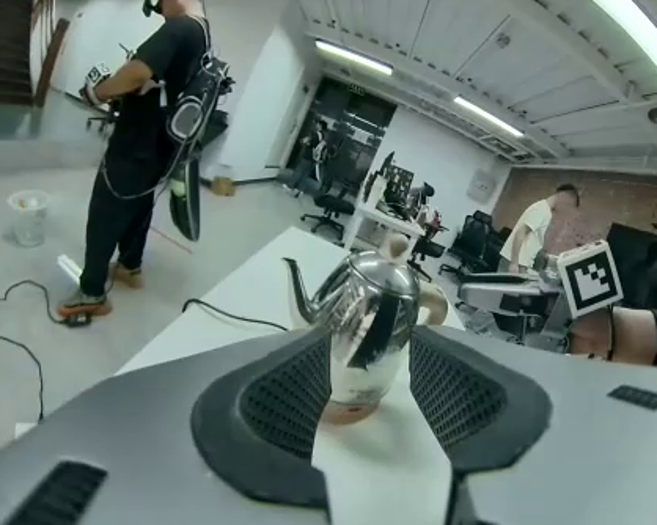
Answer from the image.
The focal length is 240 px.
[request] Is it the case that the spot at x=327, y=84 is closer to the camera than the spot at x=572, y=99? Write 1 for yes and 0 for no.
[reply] 0
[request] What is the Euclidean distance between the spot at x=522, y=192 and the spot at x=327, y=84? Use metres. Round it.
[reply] 4.6
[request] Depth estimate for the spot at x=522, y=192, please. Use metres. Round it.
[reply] 3.6
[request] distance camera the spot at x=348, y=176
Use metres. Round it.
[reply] 4.6
